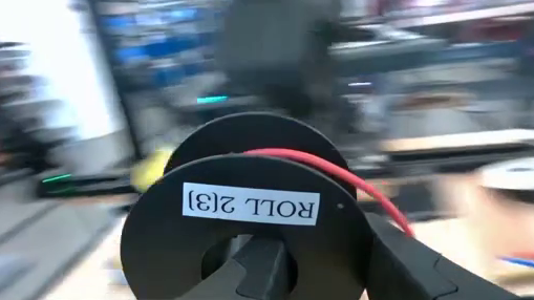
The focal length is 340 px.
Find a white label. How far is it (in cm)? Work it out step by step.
Position in the image: (212, 201)
Opposite edges: (182, 199), (318, 210)
Apparent span = √((318 - 182)² + (210 - 199)²) = 136 px
Physical span ≈ 3.5 cm
Distance from the camera = focal length · physical span / apparent span = 340 · 3.5 / 136 = 8.8 cm
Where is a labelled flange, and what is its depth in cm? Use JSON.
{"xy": [168, 238], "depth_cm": 9.1}
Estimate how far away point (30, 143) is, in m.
0.653
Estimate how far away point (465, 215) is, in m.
0.466
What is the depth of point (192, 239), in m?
0.092
